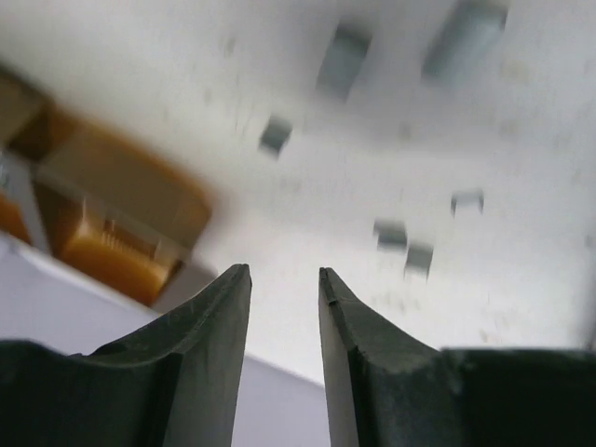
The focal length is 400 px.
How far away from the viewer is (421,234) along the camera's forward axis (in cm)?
21.0

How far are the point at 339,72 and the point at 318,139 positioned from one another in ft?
0.123

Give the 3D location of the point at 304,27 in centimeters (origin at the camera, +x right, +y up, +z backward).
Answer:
(0.2, 6.8, -14.0)

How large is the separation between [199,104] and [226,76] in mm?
27

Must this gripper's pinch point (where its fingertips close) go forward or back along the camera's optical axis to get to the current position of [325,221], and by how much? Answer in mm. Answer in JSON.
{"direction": "forward", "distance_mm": 84}

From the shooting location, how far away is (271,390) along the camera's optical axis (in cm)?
59.0

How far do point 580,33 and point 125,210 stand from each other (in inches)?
8.11

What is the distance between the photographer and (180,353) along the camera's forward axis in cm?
6.9

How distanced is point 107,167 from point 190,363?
0.615 ft

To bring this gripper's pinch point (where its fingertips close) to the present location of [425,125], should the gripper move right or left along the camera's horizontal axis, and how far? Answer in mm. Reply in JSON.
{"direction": "right", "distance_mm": 54}

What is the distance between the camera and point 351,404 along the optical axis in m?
0.062

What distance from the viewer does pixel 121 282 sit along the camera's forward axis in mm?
385

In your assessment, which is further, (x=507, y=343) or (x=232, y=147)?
(x=507, y=343)

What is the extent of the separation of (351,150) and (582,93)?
8.6 cm

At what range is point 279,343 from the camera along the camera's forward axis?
485 millimetres

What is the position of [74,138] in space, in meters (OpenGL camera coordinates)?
(-0.126, 0.048, -0.225)

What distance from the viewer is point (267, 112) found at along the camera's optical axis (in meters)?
0.179

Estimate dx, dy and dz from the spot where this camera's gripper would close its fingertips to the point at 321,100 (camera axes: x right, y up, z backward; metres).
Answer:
(0.015, 0.069, -0.014)

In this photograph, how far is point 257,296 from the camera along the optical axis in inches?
14.98

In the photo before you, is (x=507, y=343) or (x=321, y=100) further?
(x=507, y=343)

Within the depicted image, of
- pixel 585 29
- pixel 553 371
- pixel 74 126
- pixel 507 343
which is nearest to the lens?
pixel 553 371

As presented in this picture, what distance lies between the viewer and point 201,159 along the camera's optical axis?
0.748 feet

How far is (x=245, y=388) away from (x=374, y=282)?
397 millimetres

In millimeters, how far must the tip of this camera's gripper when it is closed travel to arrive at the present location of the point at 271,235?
123

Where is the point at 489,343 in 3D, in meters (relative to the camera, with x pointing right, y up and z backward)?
(0.137, -0.085, -0.285)

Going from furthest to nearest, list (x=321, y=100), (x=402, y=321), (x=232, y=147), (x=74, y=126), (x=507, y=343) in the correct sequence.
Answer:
(x=402, y=321) → (x=507, y=343) → (x=74, y=126) → (x=232, y=147) → (x=321, y=100)

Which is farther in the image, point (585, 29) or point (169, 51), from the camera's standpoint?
point (169, 51)
